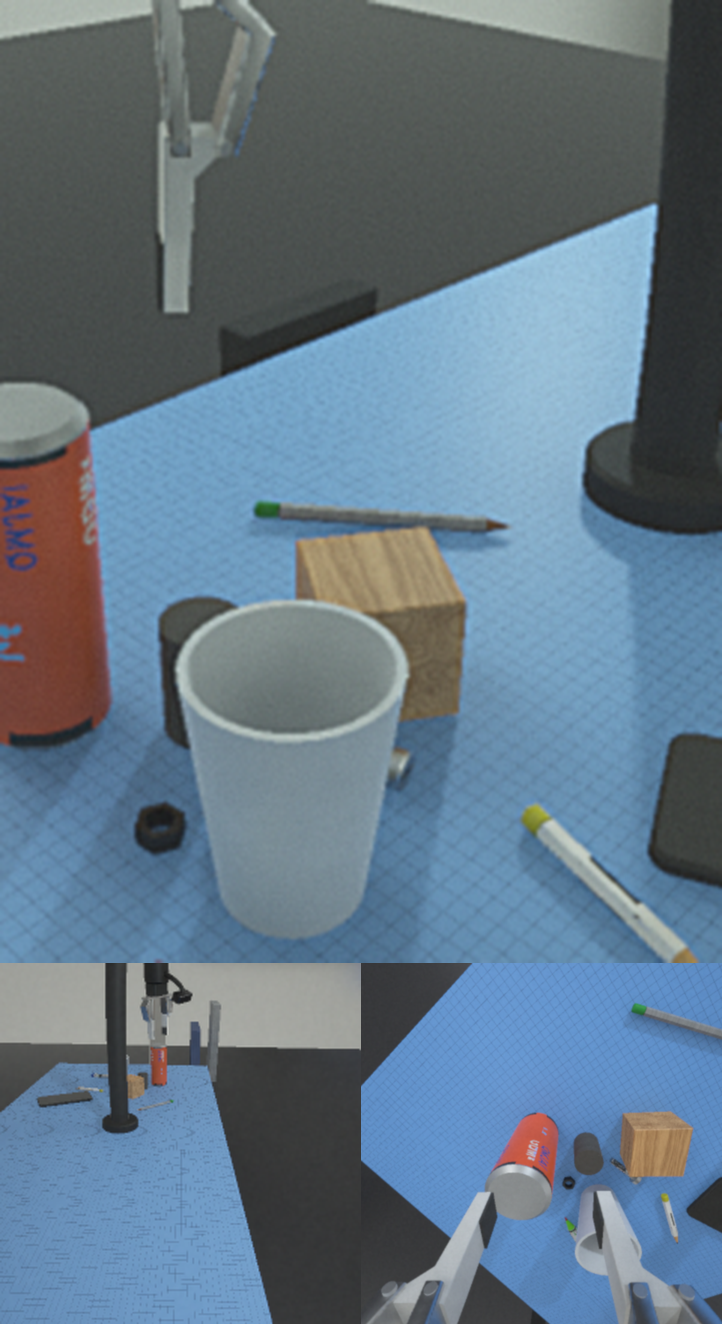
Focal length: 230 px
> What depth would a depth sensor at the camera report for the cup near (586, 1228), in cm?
24.9
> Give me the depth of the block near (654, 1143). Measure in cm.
22.8
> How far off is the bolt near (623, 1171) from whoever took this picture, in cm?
29.5
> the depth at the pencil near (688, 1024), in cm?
22.0
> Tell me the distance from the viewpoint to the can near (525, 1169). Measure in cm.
16.7
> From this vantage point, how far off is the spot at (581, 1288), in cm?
42.0
